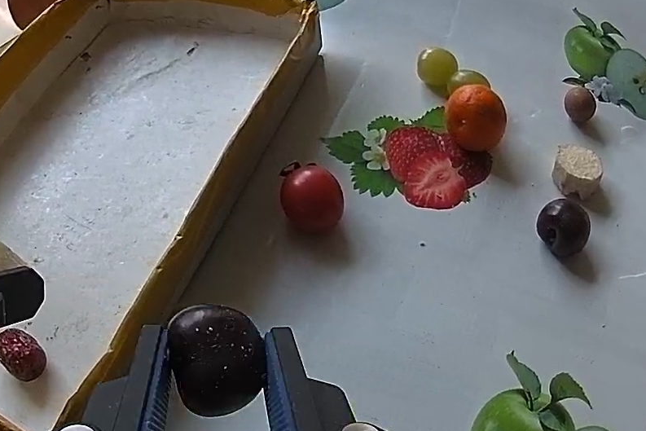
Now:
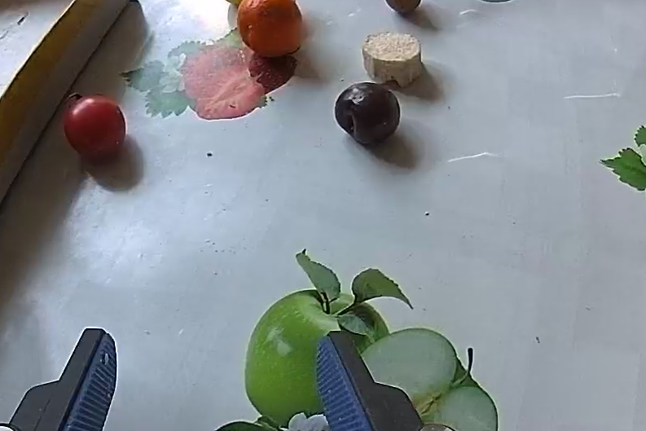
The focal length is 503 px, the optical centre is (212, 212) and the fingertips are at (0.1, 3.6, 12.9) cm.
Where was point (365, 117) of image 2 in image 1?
[567, 233]
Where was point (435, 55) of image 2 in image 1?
[605, 171]
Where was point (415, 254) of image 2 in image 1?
[595, 361]
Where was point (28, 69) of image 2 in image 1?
[247, 126]
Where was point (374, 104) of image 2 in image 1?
[574, 222]
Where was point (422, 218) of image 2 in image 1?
[600, 329]
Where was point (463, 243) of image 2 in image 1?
[628, 354]
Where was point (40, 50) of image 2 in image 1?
[258, 107]
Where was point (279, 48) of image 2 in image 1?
[481, 144]
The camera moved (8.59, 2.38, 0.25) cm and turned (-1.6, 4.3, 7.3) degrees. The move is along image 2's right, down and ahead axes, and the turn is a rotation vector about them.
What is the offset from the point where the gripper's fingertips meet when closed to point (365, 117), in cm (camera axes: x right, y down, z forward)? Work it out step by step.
In image 1: (567, 233)
Lens distortion: too large to triangulate
Depth ≈ 20.1 cm
Right of the camera ≈ 6.4 cm
Down from the camera ≈ -4.0 cm
Offset = (right, down, depth) − fingertips = (6.4, -4.0, 20.1) − (0.1, 3.6, 12.9) = (6.3, -7.6, 7.2) cm
Would closing now pinch that exact spot? no
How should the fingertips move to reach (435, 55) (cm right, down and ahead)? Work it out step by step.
In image 1: (605, 171)
Lens distortion: too large to triangulate
Depth ≈ 23.4 cm
Right of the camera ≈ 11.6 cm
Down from the camera ≈ -8.2 cm
Offset = (right, down, depth) − fingertips = (11.6, -8.2, 23.4) − (0.1, 3.6, 12.9) = (11.5, -11.8, 10.5) cm
Would closing now pinch that exact spot? no
